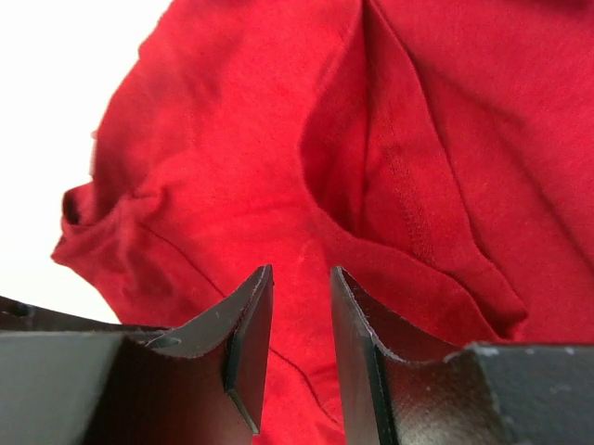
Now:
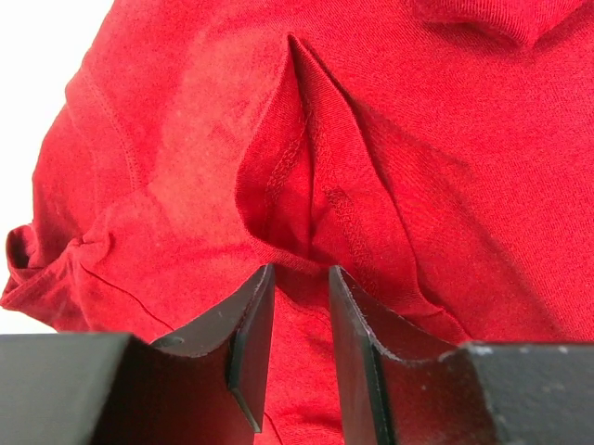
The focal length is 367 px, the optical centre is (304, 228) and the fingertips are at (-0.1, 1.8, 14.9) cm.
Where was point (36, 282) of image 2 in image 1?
[86, 237]
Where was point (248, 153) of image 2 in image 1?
[310, 114]
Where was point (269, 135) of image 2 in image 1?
[332, 95]
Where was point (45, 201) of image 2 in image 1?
[103, 157]
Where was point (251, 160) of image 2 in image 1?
[313, 120]
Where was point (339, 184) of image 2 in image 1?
[396, 141]
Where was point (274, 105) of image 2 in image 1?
[339, 65]
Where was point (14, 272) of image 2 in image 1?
[66, 227]
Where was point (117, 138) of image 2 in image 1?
[179, 96]
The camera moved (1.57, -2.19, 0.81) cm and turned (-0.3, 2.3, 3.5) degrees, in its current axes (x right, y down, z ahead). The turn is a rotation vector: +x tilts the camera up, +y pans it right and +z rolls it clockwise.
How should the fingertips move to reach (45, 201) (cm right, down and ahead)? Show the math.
Match in image 1: (103, 157)
Lens distortion: small
Without the rotation = (103, 157) rotated by (0.3, -2.3, -3.5) degrees = (79, 166)
Disparity in y = 166 − 201 = -35 px
Pixels from centre = 166 − 228 = -62 px
Depth = (focal length × move down − pixels from centre × move ahead) / disparity = (367 × (-2.19) − (-62) × 0.81) / (-35) = (-803.73 − (-50.22)) / (-35) = -753.51 / (-35) = 21.5 cm
Right of the camera ≈ -15.5 cm
Down from the camera ≈ -1.6 cm
From the fingertips = (right, down, depth) − fingertips = (-15.5, -1.6, 21.5) − (-0.1, 1.8, 14.9) = (-15.4, -3.4, 6.6) cm
Between the fingers? no
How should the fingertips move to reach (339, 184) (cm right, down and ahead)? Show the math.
Match in image 1: (396, 141)
Lens distortion: small
Without the rotation = (396, 141) rotated by (0.3, -2.3, -3.5) degrees = (375, 135)
Disparity in y = 135 − 184 = -49 px
Pixels from centre = 135 − 228 = -93 px
Depth = (focal length × move down − pixels from centre × move ahead) / disparity = (367 × (-2.19) − (-93) × 0.81) / (-49) = (-803.73 − (-75.33)) / (-49) = -728.4 / (-49) = 14.9 cm
Right of the camera = (x − centre x) × depth / focal length = (339 − 304) × 14.9 / 367 = 1.4 cm
Down from the camera = (y − centre y) × depth / focal length = (184 − 228) × 14.9 / 367 = -1.8 cm
From the fingertips = (right, down, depth) − fingertips = (1.4, -1.8, 14.9) − (-0.1, 1.8, 14.9) = (1.5, -3.6, 0.0) cm
Between the fingers? no
